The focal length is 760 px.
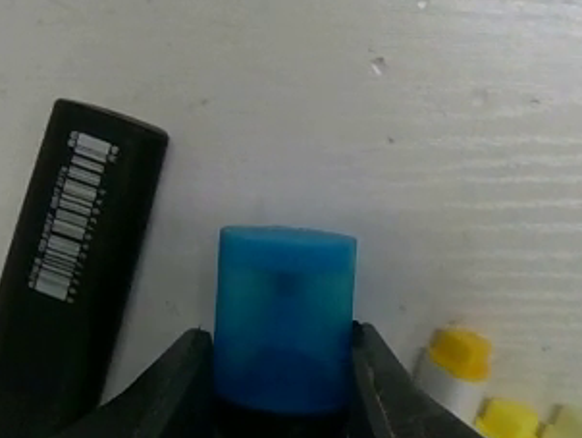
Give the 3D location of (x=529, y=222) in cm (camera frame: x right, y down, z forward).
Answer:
(4.5, 0.1, 14.4)

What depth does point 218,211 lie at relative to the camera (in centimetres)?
15.4

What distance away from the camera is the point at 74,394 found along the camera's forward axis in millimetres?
148

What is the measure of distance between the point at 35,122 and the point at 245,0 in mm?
50

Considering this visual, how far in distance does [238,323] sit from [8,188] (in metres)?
0.061

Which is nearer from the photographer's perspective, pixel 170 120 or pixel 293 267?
pixel 293 267

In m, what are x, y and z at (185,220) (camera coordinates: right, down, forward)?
(-0.021, 0.000, 0.155)

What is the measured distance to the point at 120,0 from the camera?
0.152 metres

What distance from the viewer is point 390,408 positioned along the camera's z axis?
99mm

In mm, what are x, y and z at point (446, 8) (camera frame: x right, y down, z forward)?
(29, -39, 142)

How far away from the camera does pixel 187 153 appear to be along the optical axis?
0.504 ft

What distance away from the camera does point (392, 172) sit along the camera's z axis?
147 mm

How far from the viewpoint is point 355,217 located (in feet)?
0.490

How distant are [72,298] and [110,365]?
18 mm

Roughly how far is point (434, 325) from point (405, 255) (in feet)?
0.049

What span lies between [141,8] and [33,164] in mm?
39

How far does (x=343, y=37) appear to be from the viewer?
14.6 centimetres

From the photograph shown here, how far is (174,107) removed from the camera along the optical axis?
153mm

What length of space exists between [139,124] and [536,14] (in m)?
0.077
